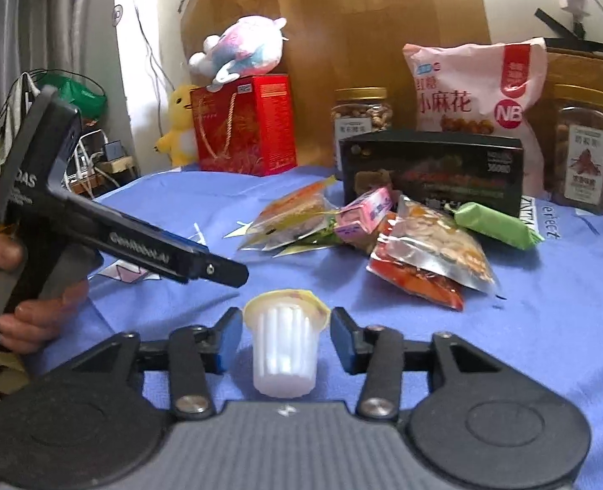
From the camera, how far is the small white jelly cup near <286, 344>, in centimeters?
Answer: 12.5
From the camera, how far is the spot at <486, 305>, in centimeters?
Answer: 18.0
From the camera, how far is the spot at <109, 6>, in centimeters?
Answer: 63.3
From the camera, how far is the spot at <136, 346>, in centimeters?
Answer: 7.6
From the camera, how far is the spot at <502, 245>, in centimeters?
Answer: 23.7
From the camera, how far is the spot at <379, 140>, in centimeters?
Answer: 31.4
